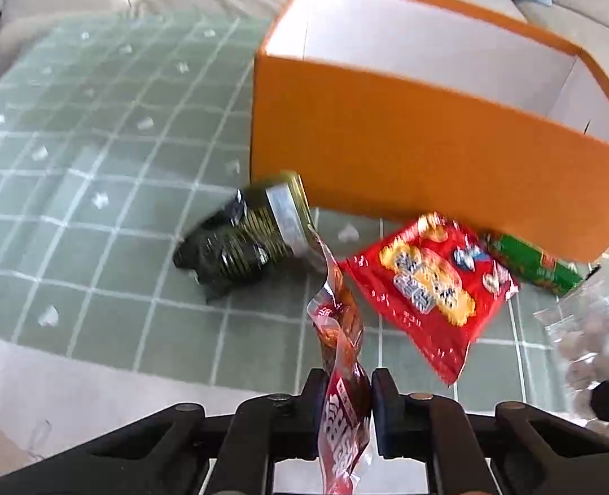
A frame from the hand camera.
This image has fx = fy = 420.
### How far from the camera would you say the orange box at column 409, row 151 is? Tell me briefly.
Its depth is about 25.4 centimeters.

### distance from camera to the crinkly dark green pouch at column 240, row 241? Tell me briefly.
Close to 24.9 centimeters.

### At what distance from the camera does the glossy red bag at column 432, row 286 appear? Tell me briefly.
Depth: 23.5 centimeters.

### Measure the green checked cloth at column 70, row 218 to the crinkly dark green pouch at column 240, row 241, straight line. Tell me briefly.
14.8 centimeters or so.

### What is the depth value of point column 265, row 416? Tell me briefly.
Estimated at 9.0 centimeters.

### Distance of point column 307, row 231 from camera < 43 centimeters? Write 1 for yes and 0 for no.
1

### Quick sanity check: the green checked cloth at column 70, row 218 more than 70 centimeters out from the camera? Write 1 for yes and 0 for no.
0

